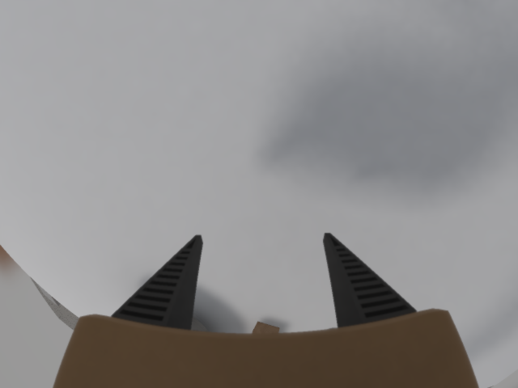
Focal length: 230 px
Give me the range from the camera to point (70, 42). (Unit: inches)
around 4.9 in
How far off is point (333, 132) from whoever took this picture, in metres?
around 0.120 m
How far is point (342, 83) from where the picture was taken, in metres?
around 0.108 m
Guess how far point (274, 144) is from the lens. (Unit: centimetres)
around 13.1 cm
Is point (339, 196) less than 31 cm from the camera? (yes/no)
yes
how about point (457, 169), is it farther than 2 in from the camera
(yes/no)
yes
